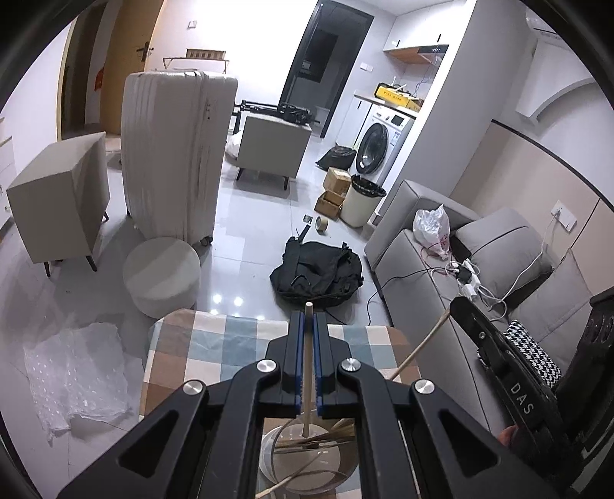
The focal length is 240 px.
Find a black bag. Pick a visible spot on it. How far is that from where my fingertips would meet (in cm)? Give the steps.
Where the fingertips would meet: at (306, 323), depth ≈ 13.1 cm
Black bag: at (321, 274), depth ≈ 101.4 cm
Ahead = object depth − fingertip depth = 101.4 − 13.1 = 88.3 cm
Right of the fingertips ≈ 6.2 cm
Down from the fingertips ≈ 1.9 cm
Distance = √(ahead² + right² + down²) = √(88.3² + 6.2² + 1.9²) = 88.5 cm
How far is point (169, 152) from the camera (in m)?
0.575
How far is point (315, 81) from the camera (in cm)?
389.9
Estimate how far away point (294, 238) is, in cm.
119.7
